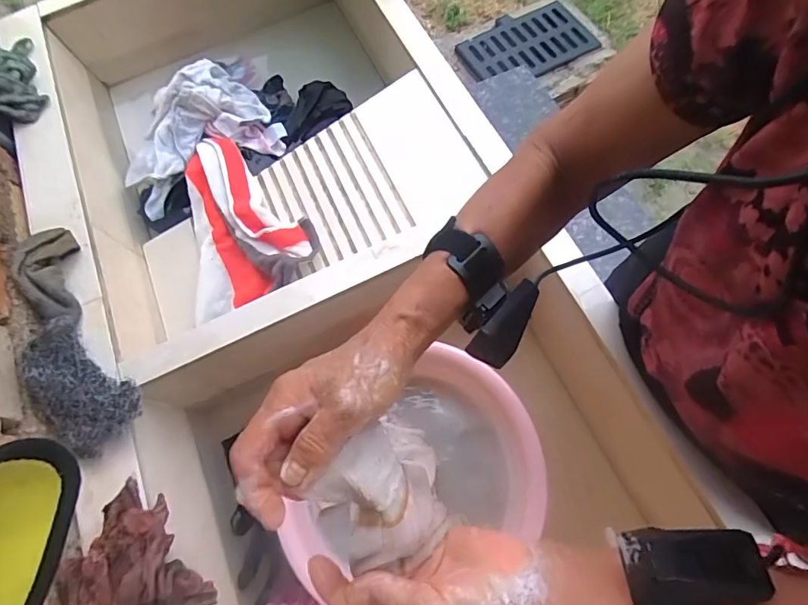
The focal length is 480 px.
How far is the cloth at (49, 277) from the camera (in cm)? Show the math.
Edge pixels: (49, 229), (49, 324)
Physical span ~ 10.7 cm
Apparent span = 324 - 229 = 95 px
Distance from the camera = focal length * physical span / apparent span = 480 * 10.7 / 95 = 54.1 cm
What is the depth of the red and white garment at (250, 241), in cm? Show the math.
Edge pixels: (214, 134), (214, 319)
Physical span ~ 25.1 cm
Apparent span = 319 - 134 = 185 px
Distance from the camera = focal length * physical span / apparent span = 480 * 25.1 / 185 = 65.1 cm
